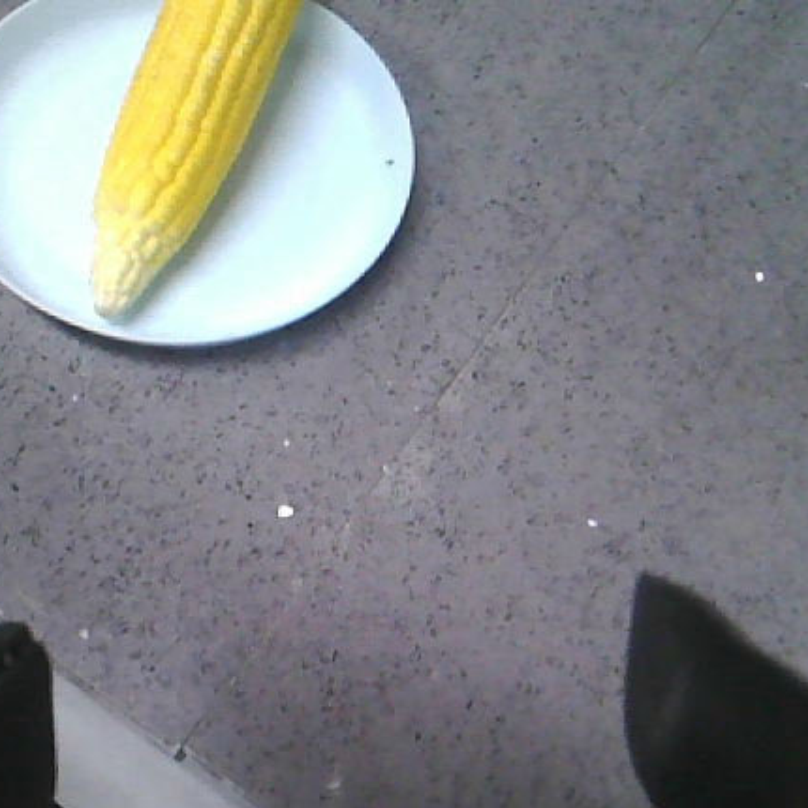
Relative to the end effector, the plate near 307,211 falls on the left.
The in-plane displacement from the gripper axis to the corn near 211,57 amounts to 0.05 metres to the left and 0.08 metres up.
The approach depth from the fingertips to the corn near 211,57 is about 0.27 metres.
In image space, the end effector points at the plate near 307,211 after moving up.
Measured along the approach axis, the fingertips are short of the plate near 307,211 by 0.29 metres.
